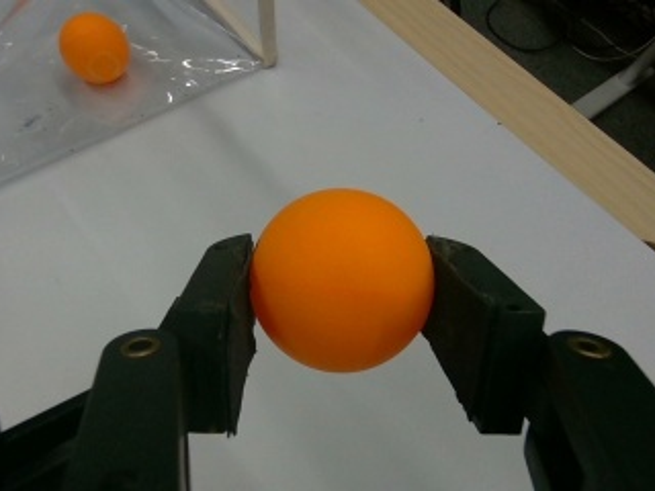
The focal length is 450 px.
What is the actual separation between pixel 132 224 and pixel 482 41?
0.341 meters

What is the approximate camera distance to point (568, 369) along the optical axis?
6.3 cm

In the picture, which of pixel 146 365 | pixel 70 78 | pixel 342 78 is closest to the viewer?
pixel 146 365

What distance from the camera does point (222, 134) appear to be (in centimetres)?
27.9

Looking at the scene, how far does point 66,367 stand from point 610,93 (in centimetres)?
157.1

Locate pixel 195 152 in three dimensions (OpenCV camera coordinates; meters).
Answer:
(-0.081, -0.057, 0.269)

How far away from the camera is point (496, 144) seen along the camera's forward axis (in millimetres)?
317

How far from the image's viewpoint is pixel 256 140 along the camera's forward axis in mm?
282

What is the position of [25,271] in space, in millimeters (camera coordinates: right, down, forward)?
(-153, 13, 216)

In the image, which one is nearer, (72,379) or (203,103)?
(72,379)

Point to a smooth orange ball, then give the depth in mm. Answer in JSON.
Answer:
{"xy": [340, 279], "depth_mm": 76}

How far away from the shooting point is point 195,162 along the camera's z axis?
0.870 ft

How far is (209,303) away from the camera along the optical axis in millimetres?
71

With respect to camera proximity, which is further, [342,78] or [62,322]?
[342,78]

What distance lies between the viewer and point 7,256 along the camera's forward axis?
0.716ft

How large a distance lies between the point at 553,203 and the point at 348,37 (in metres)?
0.192

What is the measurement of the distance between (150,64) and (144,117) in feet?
0.158

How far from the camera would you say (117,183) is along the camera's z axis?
249 millimetres
